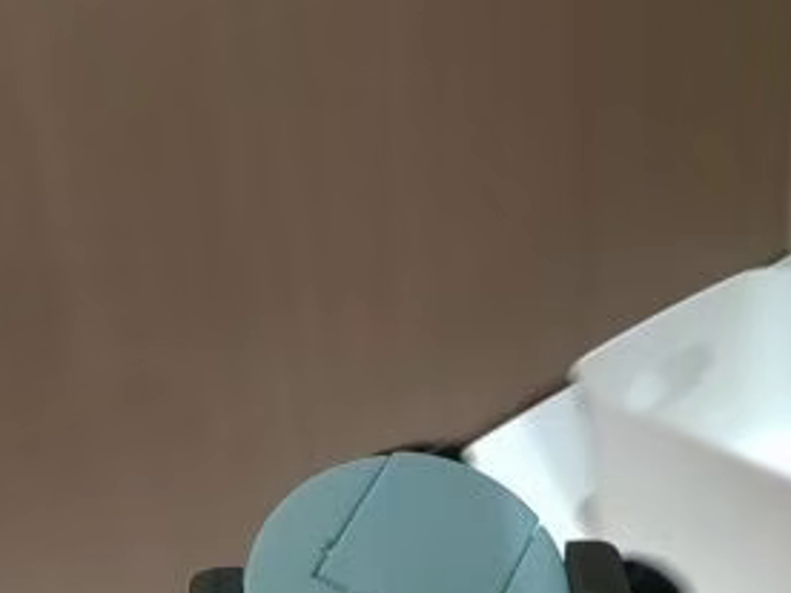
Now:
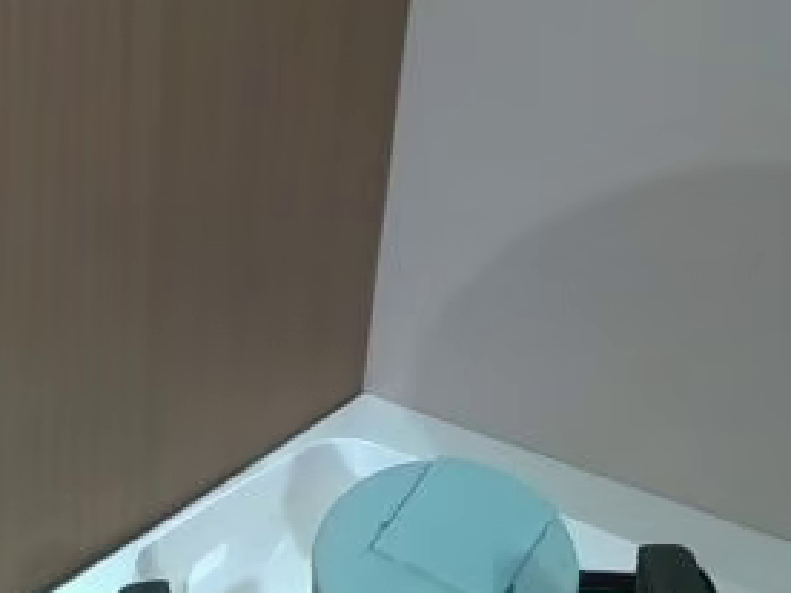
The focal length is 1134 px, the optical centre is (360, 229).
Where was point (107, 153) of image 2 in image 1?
[523, 12]
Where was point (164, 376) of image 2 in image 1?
[591, 226]
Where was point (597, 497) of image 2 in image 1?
out of view
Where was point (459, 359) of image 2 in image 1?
out of view
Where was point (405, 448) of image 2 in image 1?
out of view
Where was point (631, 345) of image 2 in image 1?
out of view
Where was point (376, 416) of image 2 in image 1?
out of view
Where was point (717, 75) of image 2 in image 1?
out of view
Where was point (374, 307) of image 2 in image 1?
out of view
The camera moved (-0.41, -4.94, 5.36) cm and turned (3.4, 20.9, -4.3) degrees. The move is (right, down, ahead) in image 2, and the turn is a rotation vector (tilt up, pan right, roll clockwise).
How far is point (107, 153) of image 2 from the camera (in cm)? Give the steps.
Same point in image 1: (523, 12)
Lens distortion: small
Without the rotation = (523, 12) rotated by (-3.4, -20.9, 4.3) degrees = (118, 77)
Shift in y = 77 - 153 = -76 px
Pixels from centre = 77 - 229 = -152 px
Depth = (focal length * move down - pixels from centre * move ahead) / shift = (1134 * (-4.94) - (-152) * 5.36) / (-76) = (-5601.96 - (-814.72)) / (-76) = -4787.24 / (-76) = 63.0 cm
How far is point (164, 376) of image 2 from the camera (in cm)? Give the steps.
Same point in image 1: (591, 226)
Lens distortion: small
Without the rotation = (591, 226) rotated by (-3.4, -20.9, 4.3) degrees = (170, 295)
Shift in y = 295 - 376 = -81 px
Pixels from centre = 295 - 229 = 66 px
Depth = (focal length * move down - pixels from centre * move ahead) / shift = (1134 * (-4.94) - 66 * 5.36) / (-81) = (-5601.96 - 353.76) / (-81) = -5955.72 / (-81) = 73.5 cm
